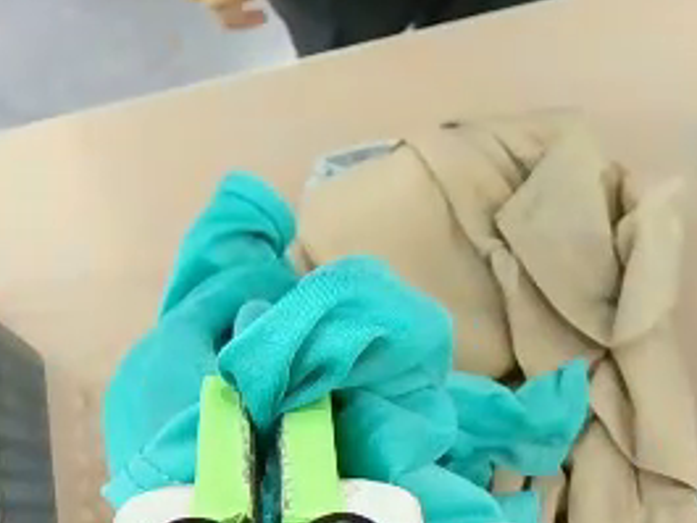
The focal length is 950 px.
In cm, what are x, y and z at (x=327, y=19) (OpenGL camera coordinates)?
(-1.6, 20.7, -80.1)

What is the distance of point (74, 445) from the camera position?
0.565 metres

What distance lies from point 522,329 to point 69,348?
284 mm

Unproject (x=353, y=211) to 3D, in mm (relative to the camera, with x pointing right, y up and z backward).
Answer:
(3, 24, -460)

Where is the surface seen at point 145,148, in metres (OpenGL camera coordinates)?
(-0.131, 0.073, -0.606)

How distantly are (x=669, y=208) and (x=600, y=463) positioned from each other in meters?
0.127

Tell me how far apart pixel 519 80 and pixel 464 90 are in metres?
0.038

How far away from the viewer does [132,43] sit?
1.576 m

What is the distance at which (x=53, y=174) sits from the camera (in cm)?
60.3

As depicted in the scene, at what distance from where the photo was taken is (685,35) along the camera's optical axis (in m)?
0.616

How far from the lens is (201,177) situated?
60.1 cm

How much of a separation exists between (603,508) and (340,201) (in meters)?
0.197

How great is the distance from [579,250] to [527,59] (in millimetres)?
204

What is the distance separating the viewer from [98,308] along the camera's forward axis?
1.913 feet

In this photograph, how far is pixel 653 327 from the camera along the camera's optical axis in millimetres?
450

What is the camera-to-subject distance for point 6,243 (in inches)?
23.35

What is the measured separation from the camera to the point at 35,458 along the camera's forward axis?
527 mm

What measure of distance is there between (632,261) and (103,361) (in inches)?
12.57
